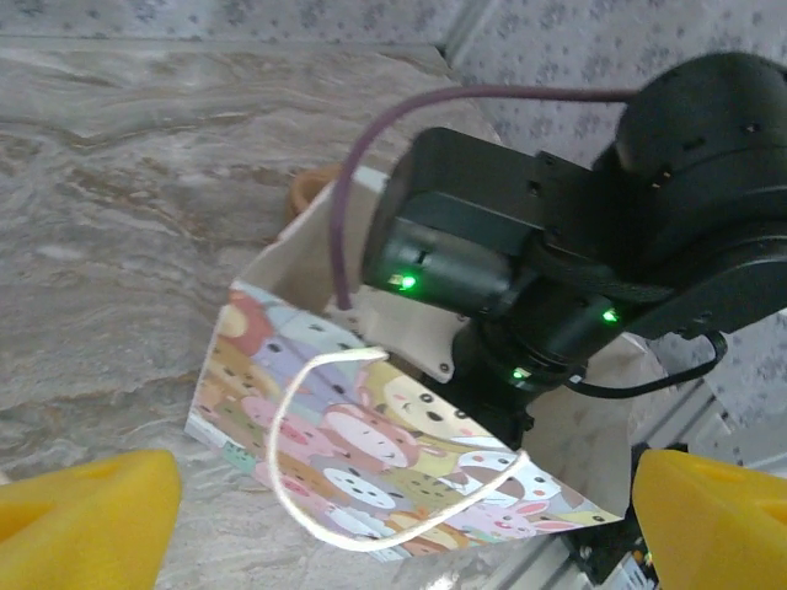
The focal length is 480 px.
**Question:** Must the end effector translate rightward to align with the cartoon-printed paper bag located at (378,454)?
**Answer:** no

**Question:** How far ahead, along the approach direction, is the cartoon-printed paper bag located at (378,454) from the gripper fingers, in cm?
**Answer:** 12.7 centimeters

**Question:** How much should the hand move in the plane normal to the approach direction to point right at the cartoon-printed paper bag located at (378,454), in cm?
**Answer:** left by 1.4 centimeters, then down by 11.6 centimeters

